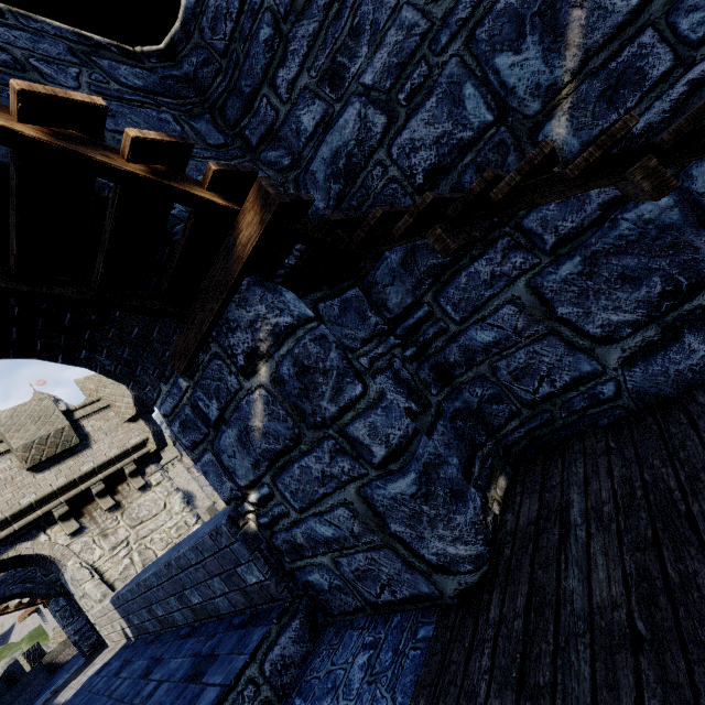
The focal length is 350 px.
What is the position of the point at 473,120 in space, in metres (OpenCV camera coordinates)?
(0.97, -1.86, 2.82)

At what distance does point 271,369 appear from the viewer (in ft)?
8.71

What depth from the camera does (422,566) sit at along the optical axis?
2.58 meters

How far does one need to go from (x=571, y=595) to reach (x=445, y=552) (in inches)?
29.0

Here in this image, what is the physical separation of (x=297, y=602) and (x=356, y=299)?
310cm

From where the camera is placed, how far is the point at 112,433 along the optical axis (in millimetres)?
11836

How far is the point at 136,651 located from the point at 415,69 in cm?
984

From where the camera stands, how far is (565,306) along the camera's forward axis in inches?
116

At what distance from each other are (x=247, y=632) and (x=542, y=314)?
419 centimetres

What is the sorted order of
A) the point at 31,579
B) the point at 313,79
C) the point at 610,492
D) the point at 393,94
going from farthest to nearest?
the point at 31,579 > the point at 313,79 > the point at 393,94 > the point at 610,492

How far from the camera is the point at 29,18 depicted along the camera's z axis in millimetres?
3018

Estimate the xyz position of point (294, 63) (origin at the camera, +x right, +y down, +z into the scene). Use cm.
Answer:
(-55, -277, 337)

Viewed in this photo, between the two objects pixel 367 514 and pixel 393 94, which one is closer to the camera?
pixel 367 514

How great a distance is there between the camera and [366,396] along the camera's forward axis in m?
2.54

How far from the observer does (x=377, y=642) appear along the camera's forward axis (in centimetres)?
282

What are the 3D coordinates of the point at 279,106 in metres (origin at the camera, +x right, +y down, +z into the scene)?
(-0.75, -2.52, 3.61)

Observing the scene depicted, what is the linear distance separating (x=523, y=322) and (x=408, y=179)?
5.48 ft

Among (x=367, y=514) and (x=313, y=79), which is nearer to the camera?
(x=367, y=514)

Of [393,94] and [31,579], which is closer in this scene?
[393,94]

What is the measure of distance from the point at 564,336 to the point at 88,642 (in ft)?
68.7

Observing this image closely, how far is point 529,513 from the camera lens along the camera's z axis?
2818mm

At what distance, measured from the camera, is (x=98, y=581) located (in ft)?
32.4

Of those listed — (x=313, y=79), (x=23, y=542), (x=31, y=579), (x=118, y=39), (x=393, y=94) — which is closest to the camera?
(x=393, y=94)
